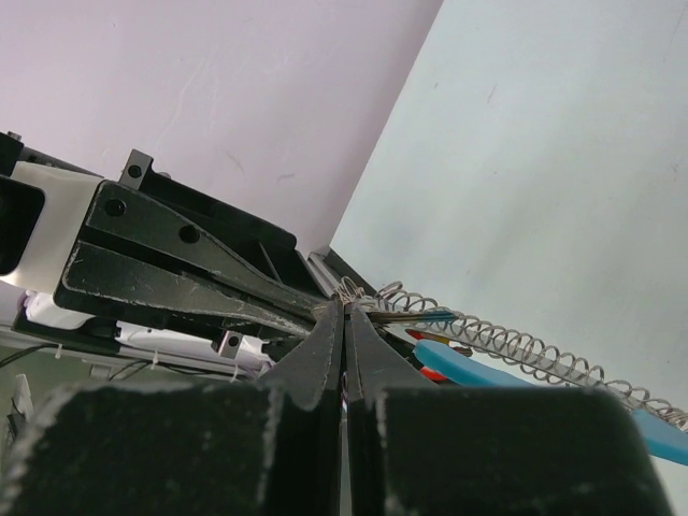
Is pixel (198,238) nearer to the camera than pixel (501,186), or the other way round? Answer in JSON. -> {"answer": "pixel (198,238)"}
I'd like the distance from the camera to pixel (52,225). In mm, please. Answer in JSON. -> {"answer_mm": 182}
Is pixel (111,158) farther from the camera than pixel (375,119)? Answer in JSON. -> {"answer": false}
